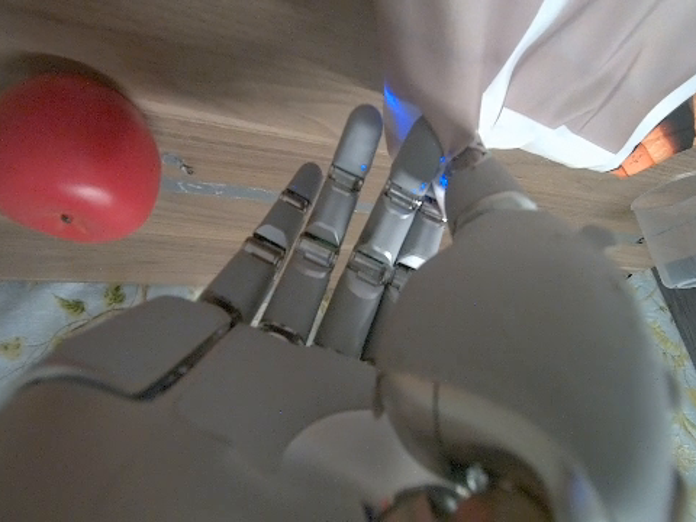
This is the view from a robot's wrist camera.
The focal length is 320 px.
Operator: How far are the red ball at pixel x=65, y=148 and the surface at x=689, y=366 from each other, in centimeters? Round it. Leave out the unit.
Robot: 107
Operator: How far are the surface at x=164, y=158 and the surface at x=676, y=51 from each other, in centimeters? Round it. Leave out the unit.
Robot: 32
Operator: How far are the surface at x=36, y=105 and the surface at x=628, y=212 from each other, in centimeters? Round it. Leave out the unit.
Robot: 53
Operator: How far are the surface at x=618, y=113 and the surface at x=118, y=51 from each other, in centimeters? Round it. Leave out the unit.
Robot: 28
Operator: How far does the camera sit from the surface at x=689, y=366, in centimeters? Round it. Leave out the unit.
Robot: 69
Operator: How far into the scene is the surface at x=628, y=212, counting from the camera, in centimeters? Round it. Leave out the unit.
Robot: 38
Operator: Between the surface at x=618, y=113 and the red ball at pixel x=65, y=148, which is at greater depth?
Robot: surface at x=618, y=113
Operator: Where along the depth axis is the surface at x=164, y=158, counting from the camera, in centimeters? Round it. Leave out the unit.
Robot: 24
